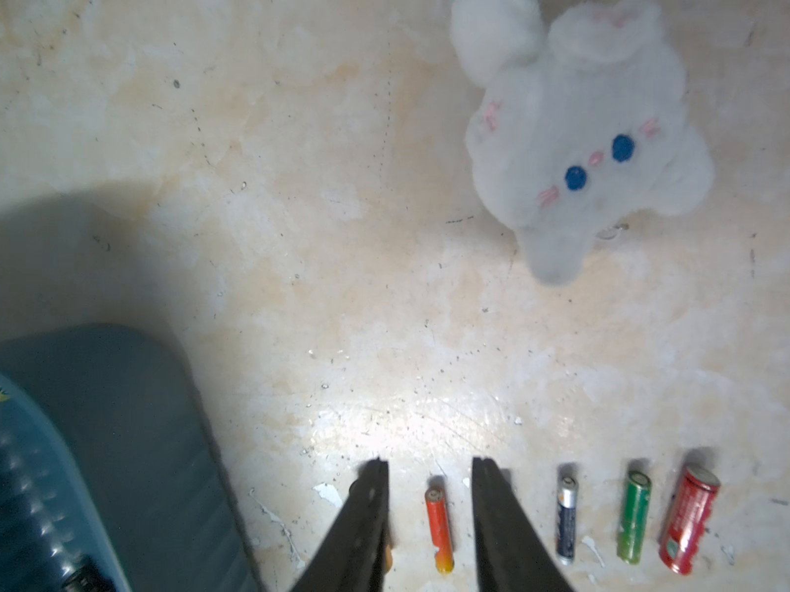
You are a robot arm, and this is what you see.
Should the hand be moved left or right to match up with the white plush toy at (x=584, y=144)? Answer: Should be right.
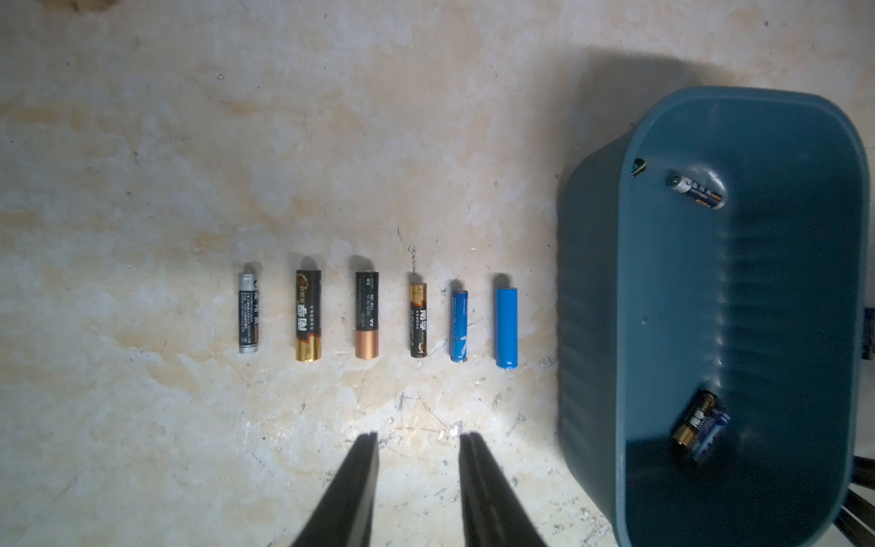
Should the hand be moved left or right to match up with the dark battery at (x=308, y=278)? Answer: Should be left.
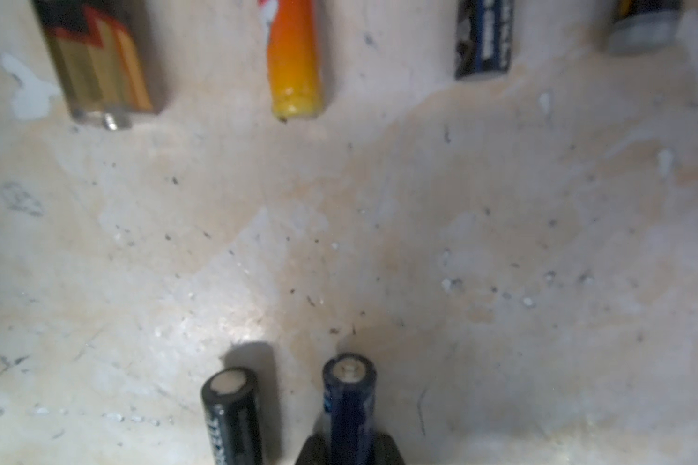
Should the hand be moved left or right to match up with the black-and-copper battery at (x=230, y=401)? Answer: Should be left.
